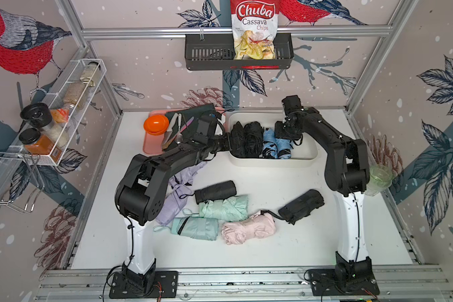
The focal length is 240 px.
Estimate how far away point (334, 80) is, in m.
1.184
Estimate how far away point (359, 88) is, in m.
1.160
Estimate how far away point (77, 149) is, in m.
0.957
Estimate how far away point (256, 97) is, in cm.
124.1
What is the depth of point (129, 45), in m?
1.027
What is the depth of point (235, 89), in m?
1.206
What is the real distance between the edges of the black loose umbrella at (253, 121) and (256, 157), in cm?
17.8
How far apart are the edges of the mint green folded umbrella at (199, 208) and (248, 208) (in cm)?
17.3
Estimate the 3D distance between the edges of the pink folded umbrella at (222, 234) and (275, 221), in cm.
18.3
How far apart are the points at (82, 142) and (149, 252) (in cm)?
58.1
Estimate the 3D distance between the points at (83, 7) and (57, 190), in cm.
66.2
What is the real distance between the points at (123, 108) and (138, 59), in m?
0.318
